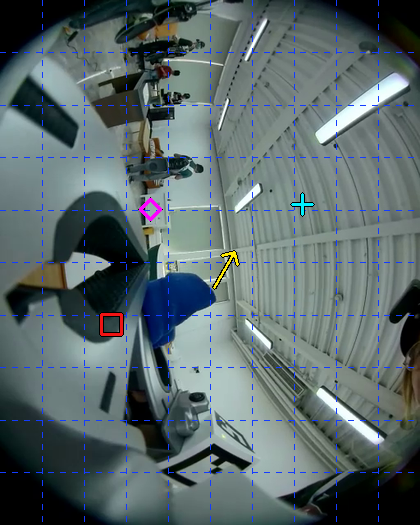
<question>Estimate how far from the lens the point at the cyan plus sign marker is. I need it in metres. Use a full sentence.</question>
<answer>The scene depth at the point at the cyan plus sign marker is 1.49 m.</answer>
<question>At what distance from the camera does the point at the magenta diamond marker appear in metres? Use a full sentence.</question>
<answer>The distance from the camera to the point at the magenta diamond marker comes out to 3.21 m.</answer>
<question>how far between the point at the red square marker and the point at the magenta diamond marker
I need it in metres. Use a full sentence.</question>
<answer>Measured in 3D, the distance from the point at the red square marker to the point at the magenta diamond marker is 3.86 m.</answer>
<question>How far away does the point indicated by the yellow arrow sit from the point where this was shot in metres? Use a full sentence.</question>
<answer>The picture puts the point indicated by the yellow arrow at a depth of 3.95 m.</answer>
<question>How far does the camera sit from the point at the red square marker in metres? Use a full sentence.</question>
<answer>The depth of the point at the red square marker is 0.04 m.</answer>
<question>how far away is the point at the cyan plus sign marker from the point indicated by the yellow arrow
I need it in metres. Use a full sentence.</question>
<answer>The 3D distance between the point indicated by the yellow arrow and the point at the cyan plus sign marker comes to 2.58 m.</answer>
